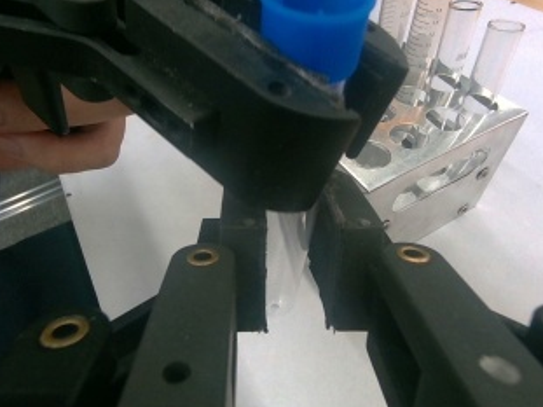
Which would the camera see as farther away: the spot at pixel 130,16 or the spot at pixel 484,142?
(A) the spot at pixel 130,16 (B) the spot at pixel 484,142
(B) the spot at pixel 484,142
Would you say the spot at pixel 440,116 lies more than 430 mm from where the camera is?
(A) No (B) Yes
(A) No
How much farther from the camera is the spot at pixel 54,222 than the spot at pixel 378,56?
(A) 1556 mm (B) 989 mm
(B) 989 mm
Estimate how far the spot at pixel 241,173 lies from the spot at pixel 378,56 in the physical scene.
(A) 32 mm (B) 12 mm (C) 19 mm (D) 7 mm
(A) 32 mm
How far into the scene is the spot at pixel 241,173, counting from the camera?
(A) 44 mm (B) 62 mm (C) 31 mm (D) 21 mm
(B) 62 mm
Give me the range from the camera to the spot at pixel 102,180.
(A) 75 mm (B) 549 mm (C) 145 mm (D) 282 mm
(D) 282 mm
